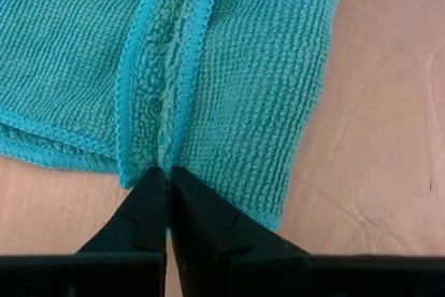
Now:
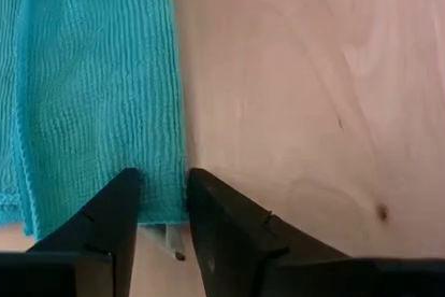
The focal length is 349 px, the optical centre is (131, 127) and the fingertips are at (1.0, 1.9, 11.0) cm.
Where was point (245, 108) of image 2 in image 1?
[346, 134]
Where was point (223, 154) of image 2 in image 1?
[309, 168]
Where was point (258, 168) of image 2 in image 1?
[338, 194]
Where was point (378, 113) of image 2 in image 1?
out of view
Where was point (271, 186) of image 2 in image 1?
[344, 215]
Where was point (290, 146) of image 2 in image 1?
[376, 187]
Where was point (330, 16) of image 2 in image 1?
out of view
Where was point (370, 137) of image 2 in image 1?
out of view
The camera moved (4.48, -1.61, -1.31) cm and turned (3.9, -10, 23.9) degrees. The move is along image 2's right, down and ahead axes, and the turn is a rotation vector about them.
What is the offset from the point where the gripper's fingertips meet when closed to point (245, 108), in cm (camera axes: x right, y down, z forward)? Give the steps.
Match in image 1: (346, 134)
Lens distortion: small
Corrected for the turn = (346, 134) rotated by (-3.9, 10, -23.9) degrees = (424, 47)
Parallax in x = 424 − 245 = 179 px
Pixels from centre = 424 − 131 = 293 px
Depth = (focal length × move right − pixels from centre × move ahead) / parallax = (349 × 4.48 − 293 × (-1.31)) / 179 = (1563.52 − (-383.83)) / 179 = 1947.35 / 179 = 10.9 cm
Right of the camera = (x − centre x) × depth / focal length = (245 − 131) × 10.9 / 349 = 3.6 cm
Down from the camera = (y − centre y) × depth / focal length = (108 − 127) × 10.9 / 349 = -0.6 cm
Offset = (right, down, depth) − fingertips = (3.6, -0.6, 10.9) − (1.0, 1.9, 11.0) = (2.6, -2.5, -0.1) cm
Between the fingers? no
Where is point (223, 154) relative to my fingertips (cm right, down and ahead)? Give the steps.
Match in image 1: (309, 168)
Lens distortion: small
Corrected for the turn = (309, 168) rotated by (-3.9, 10, -23.9) degrees = (400, 99)
Parallax in x = 400 − 223 = 177 px
Pixels from centre = 400 − 131 = 269 px
Depth = (focal length × move right − pixels from centre × move ahead) / parallax = (349 × 4.48 − 269 × (-1.31)) / 177 = (1563.52 − (-352.39)) / 177 = 1915.91 / 177 = 10.8 cm
Right of the camera = (x − centre x) × depth / focal length = (223 − 131) × 10.8 / 349 = 2.8 cm
Down from the camera = (y − centre y) × depth / focal length = (154 − 127) × 10.8 / 349 = 0.8 cm
Offset = (right, down, depth) − fingertips = (2.8, 0.8, 10.8) − (1.0, 1.9, 11.0) = (1.8, -1.1, -0.2) cm
Between the fingers? maybe
